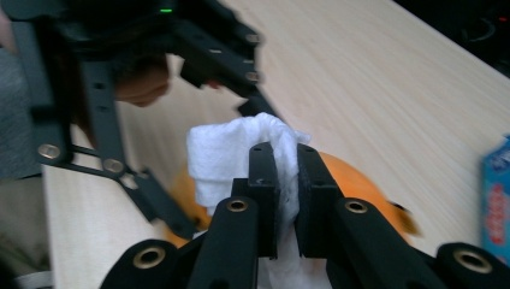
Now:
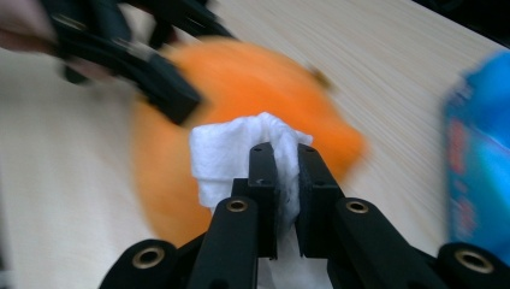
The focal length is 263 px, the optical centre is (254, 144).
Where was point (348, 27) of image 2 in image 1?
[388, 64]
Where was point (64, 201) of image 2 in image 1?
[108, 220]
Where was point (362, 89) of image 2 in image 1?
[399, 134]
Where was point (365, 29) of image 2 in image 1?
[404, 68]
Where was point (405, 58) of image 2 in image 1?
[444, 105]
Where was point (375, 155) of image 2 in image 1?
[409, 208]
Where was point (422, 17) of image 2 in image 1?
[463, 61]
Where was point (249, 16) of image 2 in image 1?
[292, 41]
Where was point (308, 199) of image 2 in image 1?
on the gripper
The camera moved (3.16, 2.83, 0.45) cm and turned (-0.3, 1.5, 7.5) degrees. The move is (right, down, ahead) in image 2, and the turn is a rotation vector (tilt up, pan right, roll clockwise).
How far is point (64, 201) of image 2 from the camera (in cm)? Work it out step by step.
In image 1: (108, 220)
Lens distortion: small
Corrected for the turn = (108, 220) rotated by (0.3, -1.5, -7.5) degrees = (110, 239)
Parallax in x = 110 - 64 = 46 px
Pixels from centre = 110 - 254 = -144 px
Depth = (focal length * move right - pixels from centre * move ahead) / parallax = (263 * 3.16 - (-144) * 0.45) / 46 = (831.08 - (-64.8)) / 46 = 895.88 / 46 = 19.5 cm
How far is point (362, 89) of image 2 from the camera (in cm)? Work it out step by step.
In image 1: (399, 134)
Lens distortion: small
Corrected for the turn = (399, 134) rotated by (0.3, -1.5, -7.5) degrees = (388, 115)
Parallax in x = 388 - 362 = 26 px
Pixels from centre = 388 - 254 = 134 px
Depth = (focal length * move right - pixels from centre * move ahead) / parallax = (263 * 3.16 - 134 * 0.45) / 26 = (831.08 - 60.3) / 26 = 770.78 / 26 = 29.6 cm
